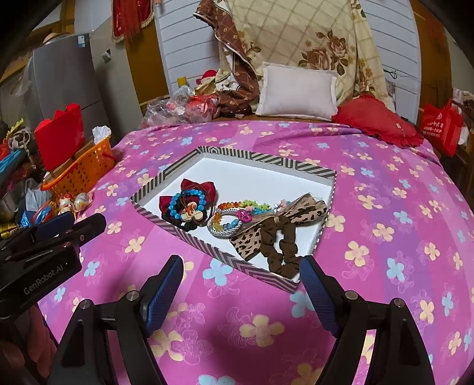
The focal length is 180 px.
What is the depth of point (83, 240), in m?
0.105
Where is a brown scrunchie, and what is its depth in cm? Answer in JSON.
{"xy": [274, 224], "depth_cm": 23.4}
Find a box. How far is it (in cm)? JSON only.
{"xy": [240, 175], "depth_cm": 37.3}
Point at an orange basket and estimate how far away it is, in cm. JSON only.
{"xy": [96, 162], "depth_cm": 47.4}
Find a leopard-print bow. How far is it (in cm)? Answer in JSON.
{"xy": [303, 210], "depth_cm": 24.0}
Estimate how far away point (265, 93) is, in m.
0.800
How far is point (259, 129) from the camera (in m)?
0.553
